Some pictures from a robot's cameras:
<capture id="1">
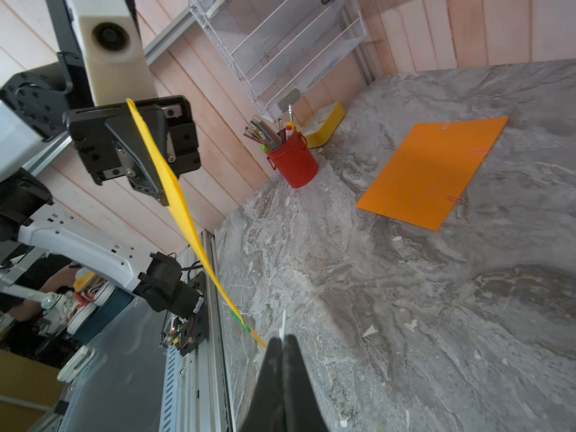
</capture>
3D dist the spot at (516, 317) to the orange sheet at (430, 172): 9.0 in
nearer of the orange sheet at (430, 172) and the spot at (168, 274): the orange sheet at (430, 172)
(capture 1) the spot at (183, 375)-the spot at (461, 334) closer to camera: the spot at (461, 334)
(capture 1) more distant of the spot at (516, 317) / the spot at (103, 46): the spot at (516, 317)
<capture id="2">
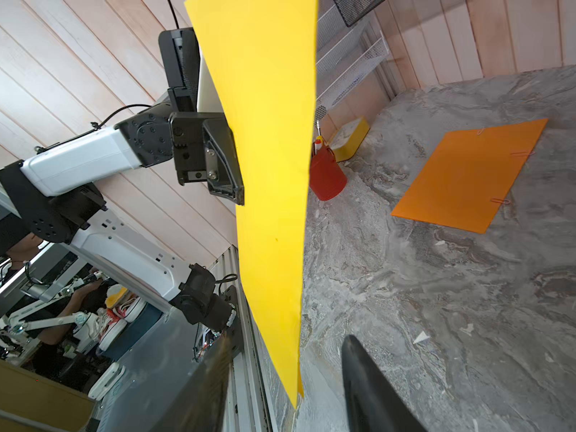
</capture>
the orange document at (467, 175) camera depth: 15.5 in
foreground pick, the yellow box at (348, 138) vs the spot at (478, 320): the spot at (478, 320)
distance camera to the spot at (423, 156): 19.7 in
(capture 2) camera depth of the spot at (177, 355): 24.5 in
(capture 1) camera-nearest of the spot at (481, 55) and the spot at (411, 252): the spot at (411, 252)
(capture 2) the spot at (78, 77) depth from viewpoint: 23.3 in
